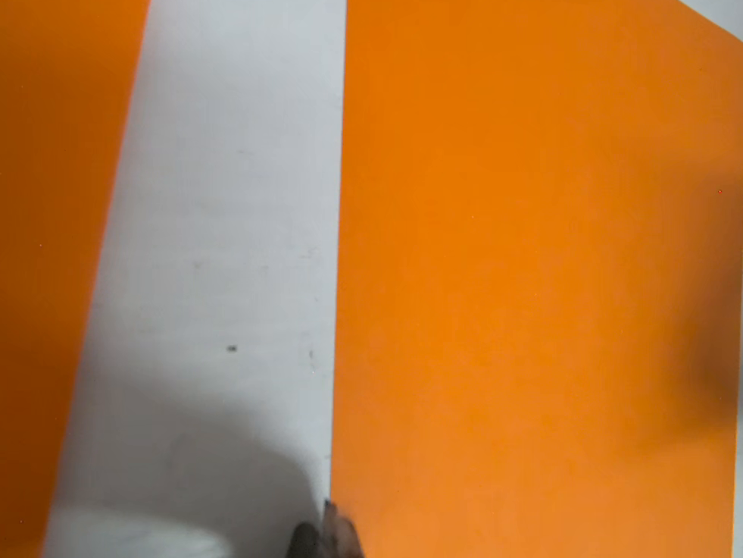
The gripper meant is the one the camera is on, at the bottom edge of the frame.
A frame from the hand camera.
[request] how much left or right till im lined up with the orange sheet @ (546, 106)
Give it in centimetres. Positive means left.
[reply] -6
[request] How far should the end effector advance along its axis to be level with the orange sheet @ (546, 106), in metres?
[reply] 0.07
